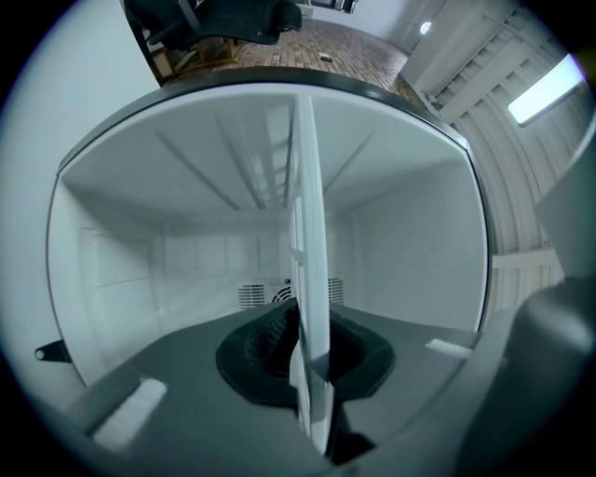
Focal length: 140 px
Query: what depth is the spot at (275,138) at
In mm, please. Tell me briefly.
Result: Seen from the camera, the spot at (275,138) lies at a depth of 98 mm.
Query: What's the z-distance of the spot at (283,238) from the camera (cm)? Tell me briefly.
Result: The spot at (283,238) is at a depth of 23.5 cm.
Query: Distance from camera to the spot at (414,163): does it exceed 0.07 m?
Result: yes
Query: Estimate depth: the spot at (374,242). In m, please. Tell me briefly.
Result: The spot at (374,242) sits 0.204 m from the camera.
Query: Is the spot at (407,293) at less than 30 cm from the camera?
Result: yes
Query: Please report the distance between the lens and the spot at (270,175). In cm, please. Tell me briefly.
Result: The range from the camera to the spot at (270,175) is 13.6 cm.
